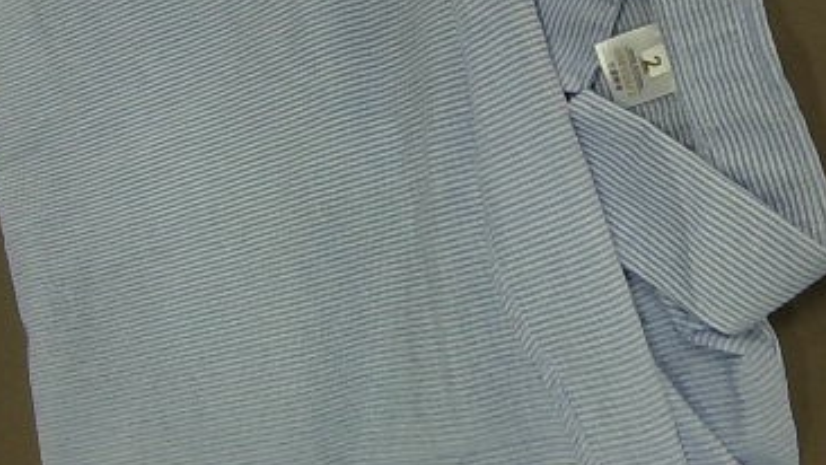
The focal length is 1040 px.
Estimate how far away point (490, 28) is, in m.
0.39
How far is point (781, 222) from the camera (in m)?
0.34
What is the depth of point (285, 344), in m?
0.44
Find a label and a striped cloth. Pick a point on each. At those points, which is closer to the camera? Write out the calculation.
Label: pixel (637, 71), depth ≈ 37.1 cm
Striped cloth: pixel (407, 355), depth ≈ 40.9 cm
Compare the depths: 37.1 < 40.9
Closer to the camera: label
